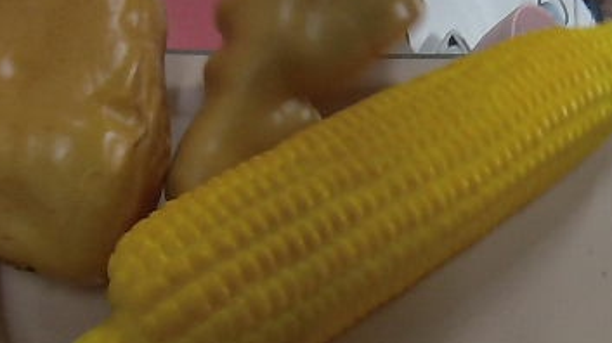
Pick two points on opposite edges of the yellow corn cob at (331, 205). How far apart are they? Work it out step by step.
Physical size ≈ 4.2 cm
Opposite edges: (288, 139), (392, 296)
Size in pixels = sqrt((392 - 288)^2 + (296 - 139)^2) = 188 px
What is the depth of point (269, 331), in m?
0.159
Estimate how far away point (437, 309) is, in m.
0.208
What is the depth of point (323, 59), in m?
0.185
